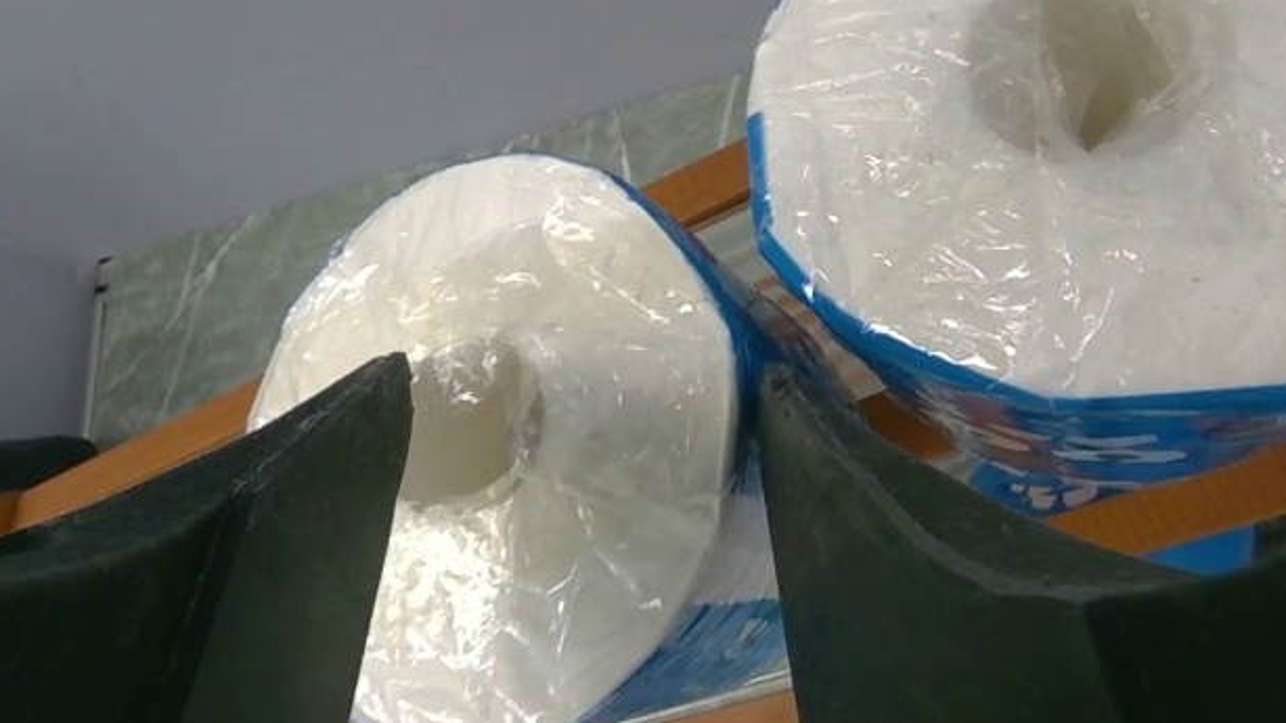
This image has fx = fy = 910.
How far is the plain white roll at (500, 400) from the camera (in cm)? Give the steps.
Actual span ≈ 10.4 cm
Opposite edges: (424, 180), (604, 696)
Span in the image = √((604 − 424)² + (696 − 180)²) = 546 px
Depth = focal length × actual span / span in the image = 910 × 10.4 / 546 = 17.3 cm
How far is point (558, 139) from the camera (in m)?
0.669
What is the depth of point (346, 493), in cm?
11.6
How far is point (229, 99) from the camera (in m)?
0.624
